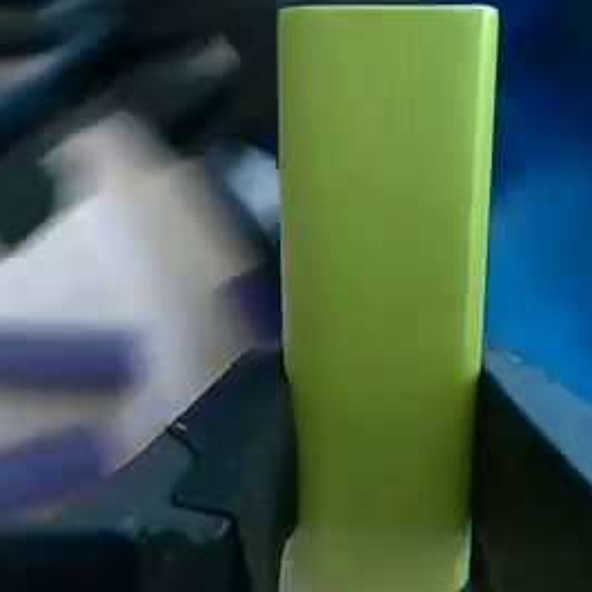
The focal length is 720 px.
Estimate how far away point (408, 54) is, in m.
0.082
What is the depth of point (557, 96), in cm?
43.5
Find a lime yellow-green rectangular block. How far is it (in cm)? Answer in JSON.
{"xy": [383, 67], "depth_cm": 8.2}
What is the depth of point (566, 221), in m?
0.389
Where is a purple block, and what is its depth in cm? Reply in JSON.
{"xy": [47, 468], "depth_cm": 26.0}
